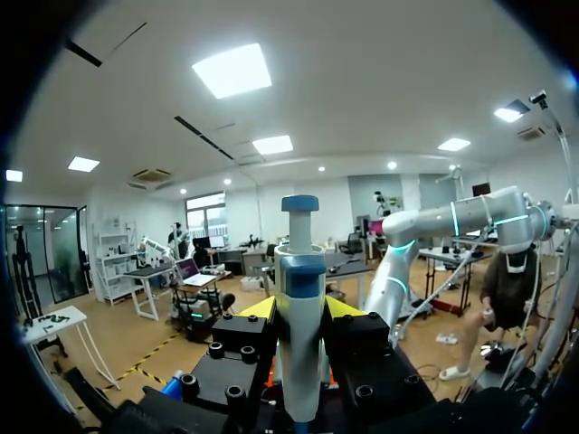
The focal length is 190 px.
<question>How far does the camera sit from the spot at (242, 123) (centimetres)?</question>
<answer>The depth is 218.3 centimetres.</answer>
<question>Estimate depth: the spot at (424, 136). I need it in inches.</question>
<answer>Close to 105.2 inches.</answer>
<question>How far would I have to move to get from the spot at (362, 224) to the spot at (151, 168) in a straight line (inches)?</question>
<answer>About 205.8 inches.</answer>
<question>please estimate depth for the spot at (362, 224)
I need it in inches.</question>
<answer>That's 200.7 inches.</answer>
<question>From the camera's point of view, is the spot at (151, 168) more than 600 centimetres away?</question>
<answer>no</answer>
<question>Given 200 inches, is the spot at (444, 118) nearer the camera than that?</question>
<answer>yes</answer>
